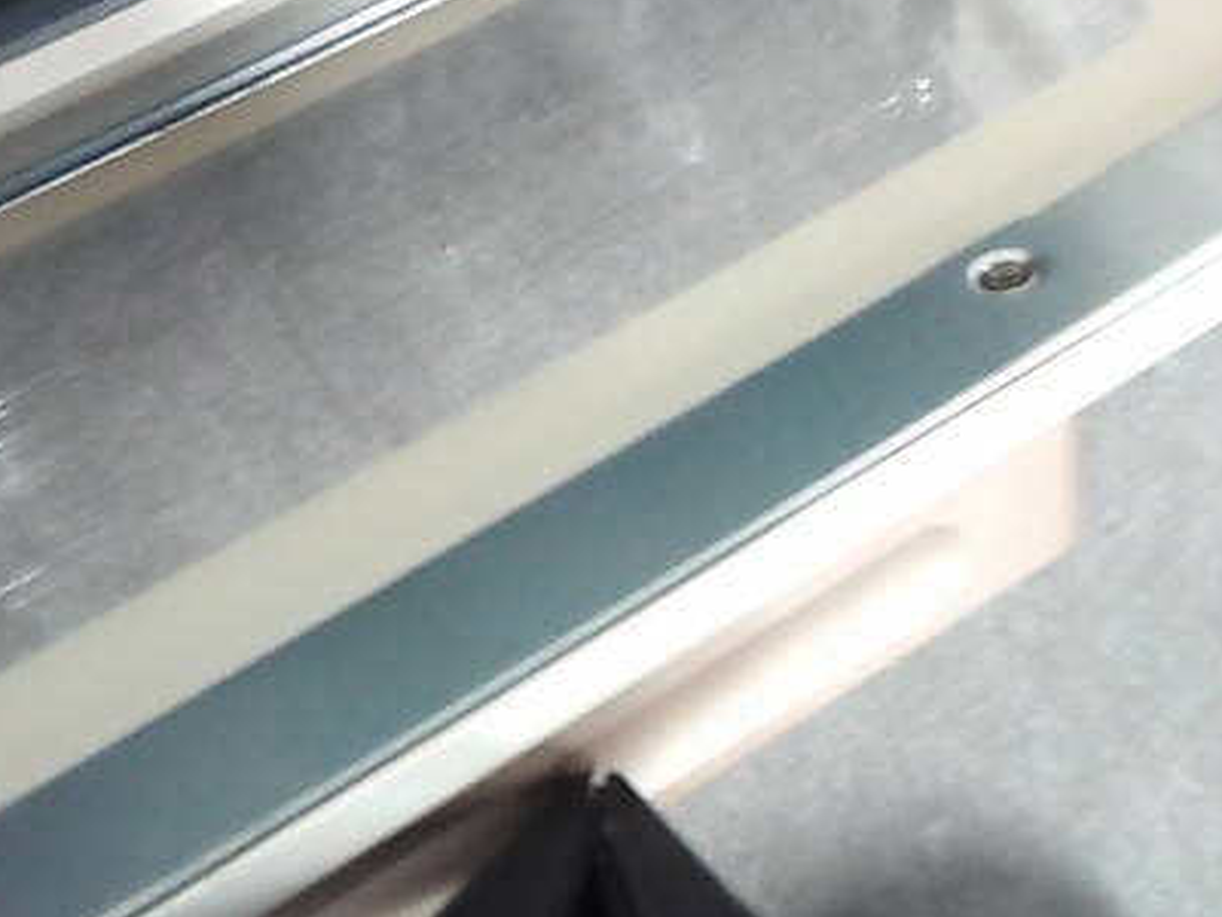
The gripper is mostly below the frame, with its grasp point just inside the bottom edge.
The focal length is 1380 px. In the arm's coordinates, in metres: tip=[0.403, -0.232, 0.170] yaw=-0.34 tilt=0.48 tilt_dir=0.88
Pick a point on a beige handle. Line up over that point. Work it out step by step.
Beige handle: at (875, 615)
Spot straight below the gripper: (458, 759)
Error right in the image: about 0.030 m
Error up in the image: about 0.022 m
Image right, in the arm's axes = (cos(yaw), sin(yaw)) = (cos(-0.34), sin(-0.34)) = (0.943, -0.333)
Image up, in the arm's axes = (-sin(yaw), cos(yaw)) = (0.333, 0.943)
Move = error right * image right + error up * image up = 0.030 * (0.943, -0.333) + 0.022 * (0.333, 0.943) = (0.036, 0.011) m
Goal = tip + move = (0.403, -0.232) + (0.036, 0.011) = (0.439, -0.221) m
Length of the move = sqrt(0.036^2 + 0.011^2) = 0.038 m
Lined up before the move (within 0.02 m)? 0.038 >= 0.02, so no
